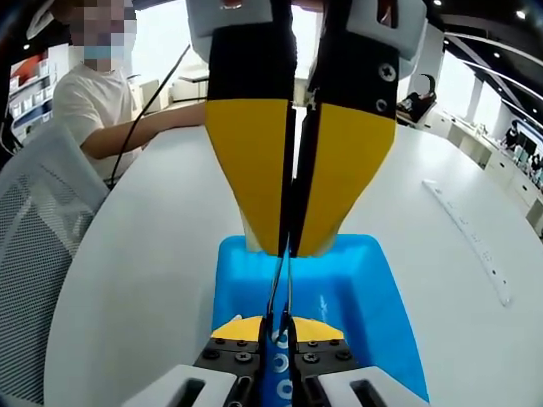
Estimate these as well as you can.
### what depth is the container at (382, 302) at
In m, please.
0.127

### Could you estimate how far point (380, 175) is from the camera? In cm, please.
34.7

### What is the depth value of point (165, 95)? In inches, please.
135.3

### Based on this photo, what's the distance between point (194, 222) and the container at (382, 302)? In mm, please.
207

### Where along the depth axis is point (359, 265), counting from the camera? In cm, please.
16.3

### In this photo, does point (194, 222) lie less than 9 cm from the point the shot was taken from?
No

